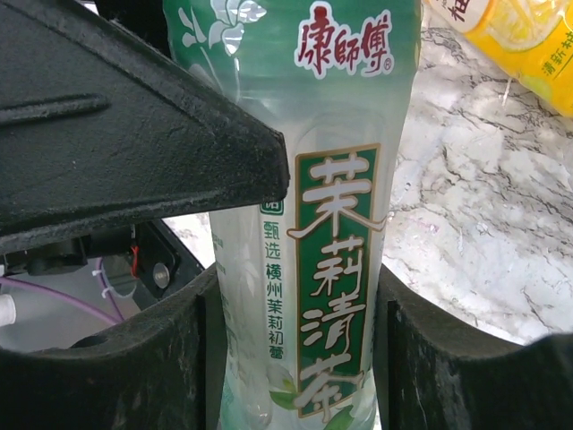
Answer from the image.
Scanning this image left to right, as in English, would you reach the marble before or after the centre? After
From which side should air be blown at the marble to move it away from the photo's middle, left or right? Left
